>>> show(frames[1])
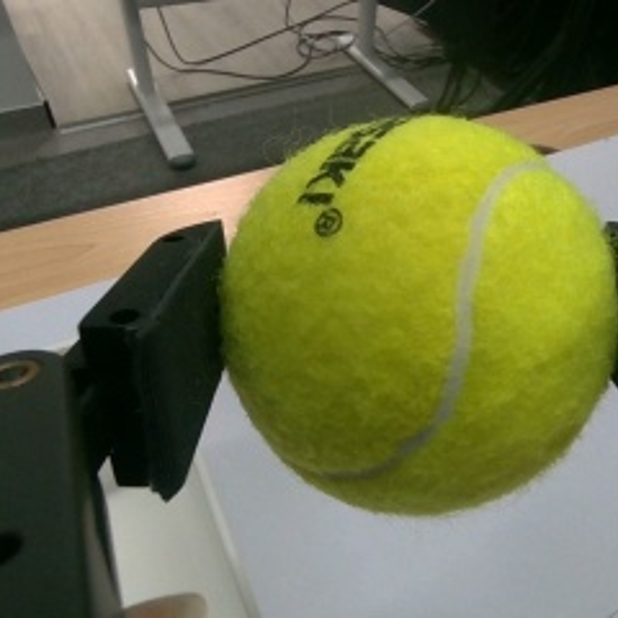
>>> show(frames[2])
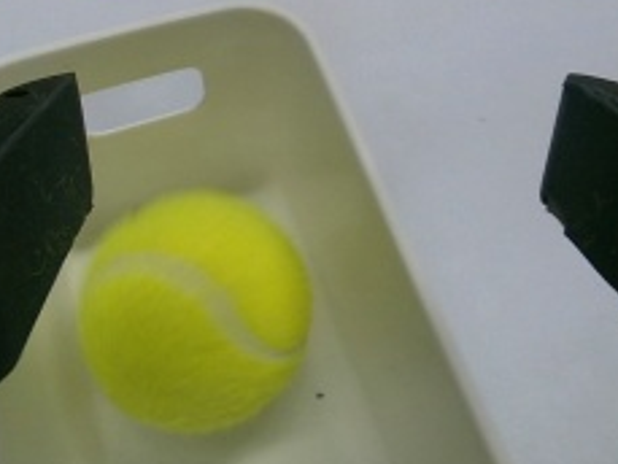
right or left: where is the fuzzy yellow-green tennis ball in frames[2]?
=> left
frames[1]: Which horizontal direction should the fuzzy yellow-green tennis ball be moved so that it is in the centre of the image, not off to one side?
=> left
